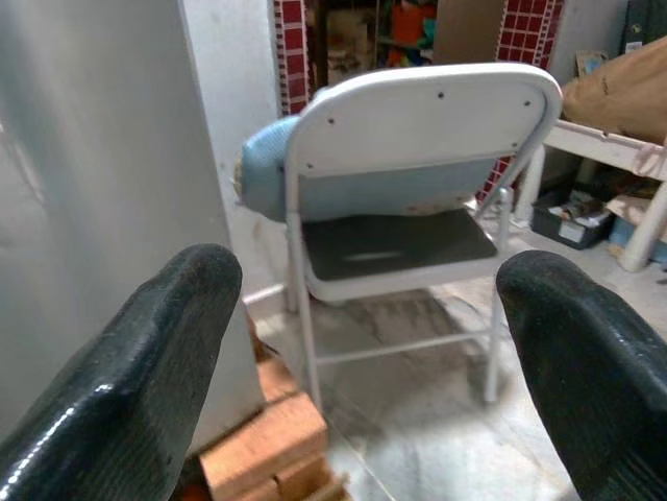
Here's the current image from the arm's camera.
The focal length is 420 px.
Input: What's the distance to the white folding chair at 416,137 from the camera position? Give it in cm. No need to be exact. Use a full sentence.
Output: From where the picture was taken, the white folding chair at 416,137 is about 63cm away.
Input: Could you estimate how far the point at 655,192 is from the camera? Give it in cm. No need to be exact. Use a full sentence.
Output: The range from the camera to the point at 655,192 is 121cm.
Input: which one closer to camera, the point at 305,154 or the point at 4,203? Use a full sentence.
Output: Between the point at 4,203 and the point at 305,154, the nearer to the camera turns out to be the point at 4,203.
